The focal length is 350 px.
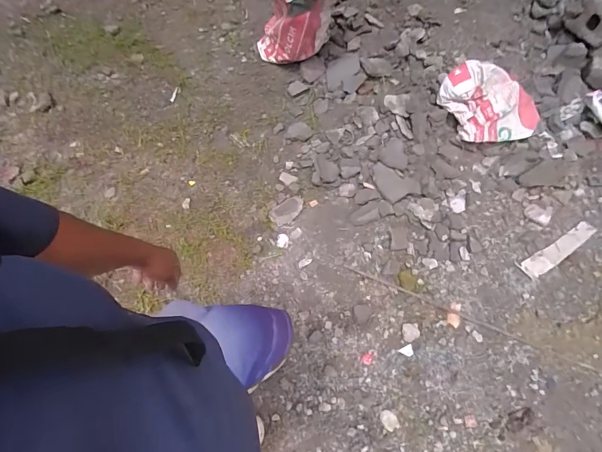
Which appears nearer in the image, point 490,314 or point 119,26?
point 490,314

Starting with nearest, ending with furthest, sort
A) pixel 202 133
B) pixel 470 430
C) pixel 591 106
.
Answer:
1. pixel 470 430
2. pixel 202 133
3. pixel 591 106

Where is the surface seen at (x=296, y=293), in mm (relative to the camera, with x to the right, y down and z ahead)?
(-24, 285, 1483)

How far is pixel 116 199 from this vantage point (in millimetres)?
1616

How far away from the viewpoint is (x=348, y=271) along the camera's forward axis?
1.553 meters

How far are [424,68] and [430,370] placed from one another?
5.584ft

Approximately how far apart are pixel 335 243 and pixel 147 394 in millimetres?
1395

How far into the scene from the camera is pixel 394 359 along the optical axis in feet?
4.554

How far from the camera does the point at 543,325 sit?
1.487 meters

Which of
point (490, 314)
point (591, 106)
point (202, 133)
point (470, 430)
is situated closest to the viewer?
point (470, 430)

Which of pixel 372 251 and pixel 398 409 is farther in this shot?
pixel 372 251

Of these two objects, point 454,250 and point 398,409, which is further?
point 454,250

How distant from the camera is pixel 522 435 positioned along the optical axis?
1292 mm

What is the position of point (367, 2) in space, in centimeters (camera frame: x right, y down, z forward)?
(45.7, -154.5, 250.7)

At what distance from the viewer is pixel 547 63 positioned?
2.311m

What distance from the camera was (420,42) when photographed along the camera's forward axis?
219.4 centimetres

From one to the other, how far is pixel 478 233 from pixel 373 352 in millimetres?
762

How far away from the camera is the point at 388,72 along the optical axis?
211.0cm

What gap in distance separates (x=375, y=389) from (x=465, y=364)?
377 mm

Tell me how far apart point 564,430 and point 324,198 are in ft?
4.219

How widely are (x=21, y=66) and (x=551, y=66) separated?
3.246 meters

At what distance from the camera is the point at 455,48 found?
2.201 metres

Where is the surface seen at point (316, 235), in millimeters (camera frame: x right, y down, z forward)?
(66, 44, 1605)
